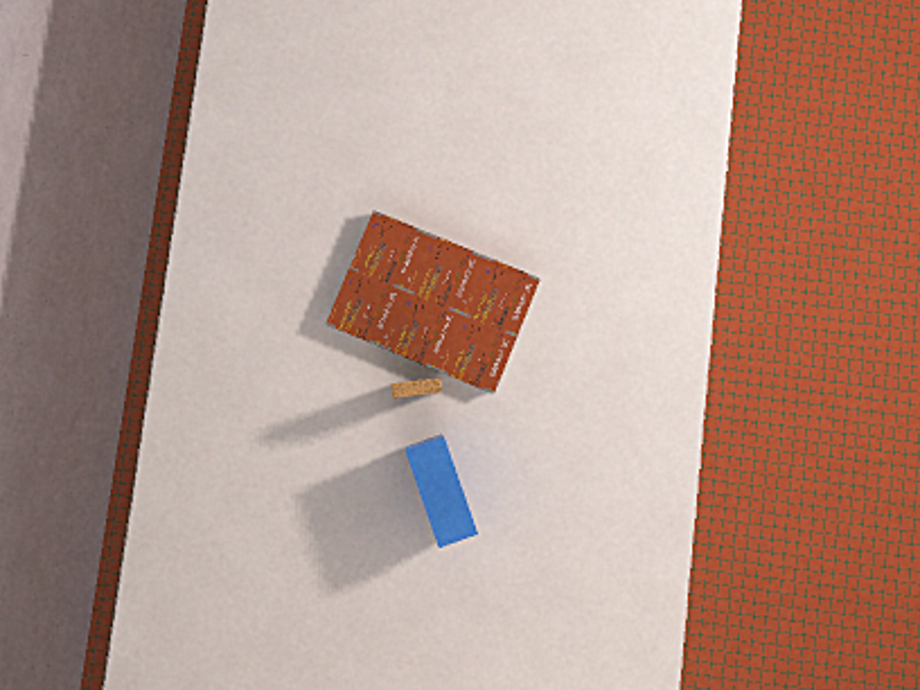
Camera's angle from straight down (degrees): 4
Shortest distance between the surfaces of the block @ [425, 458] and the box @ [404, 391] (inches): 1.7
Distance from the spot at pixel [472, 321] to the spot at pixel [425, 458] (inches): 6.2
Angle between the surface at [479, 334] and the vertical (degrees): 90
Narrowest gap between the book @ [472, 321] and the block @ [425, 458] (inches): 2.3
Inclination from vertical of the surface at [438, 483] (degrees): 90
